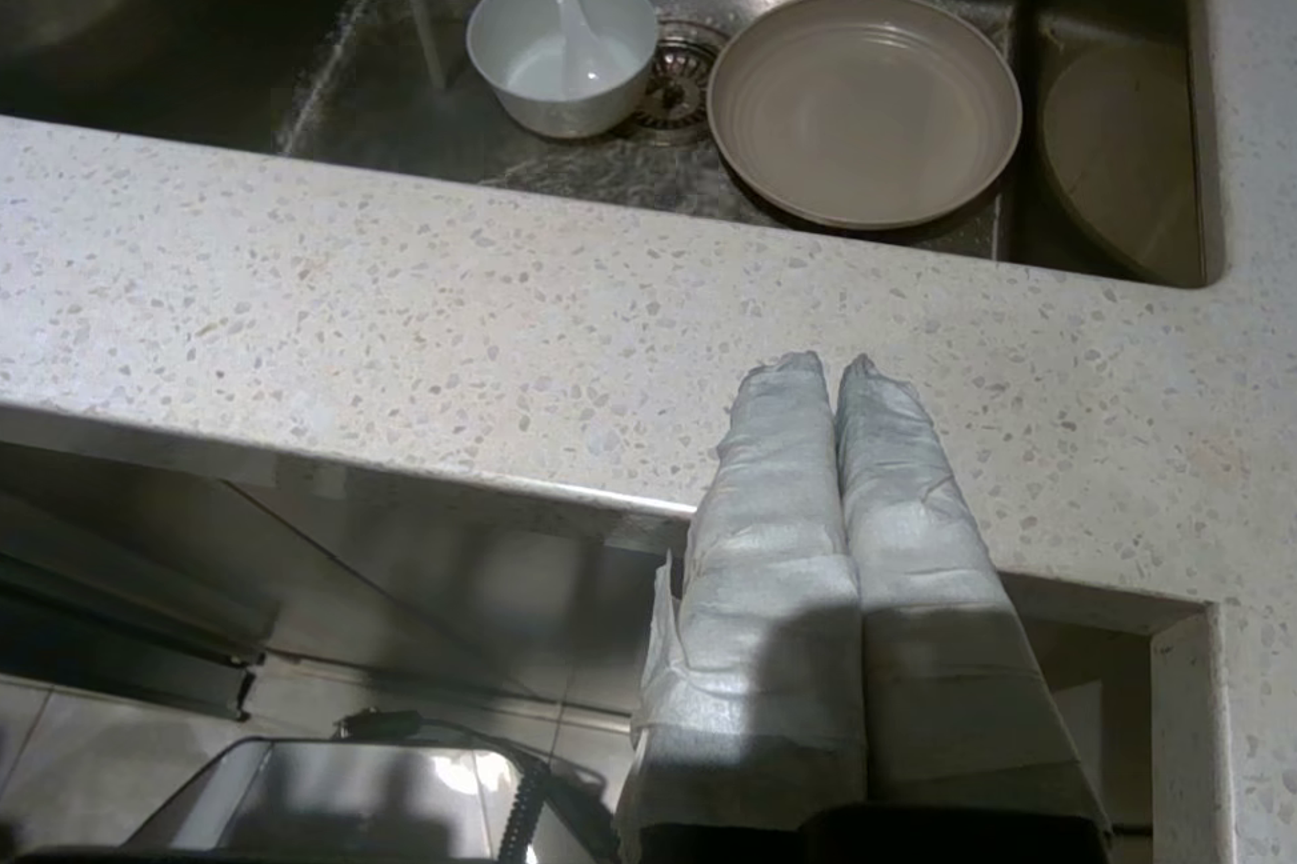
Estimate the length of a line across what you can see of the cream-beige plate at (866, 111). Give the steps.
Real size ≈ 19.7 cm
Endpoints: (709, 111), (1021, 111)
Size in the image = 1021 − 709 = 312 px
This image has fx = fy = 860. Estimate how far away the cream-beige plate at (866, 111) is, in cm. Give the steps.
Depth = focal length × real size / size in the image = 860 × 19.7 / 312 = 54.3 cm
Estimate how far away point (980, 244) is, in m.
0.534
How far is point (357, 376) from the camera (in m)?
0.250
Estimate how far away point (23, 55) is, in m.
0.390
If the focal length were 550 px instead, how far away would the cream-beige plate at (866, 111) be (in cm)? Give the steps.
Depth = focal length × real size / size in the image = 550 × 19.7 / 312 = 34.7 cm
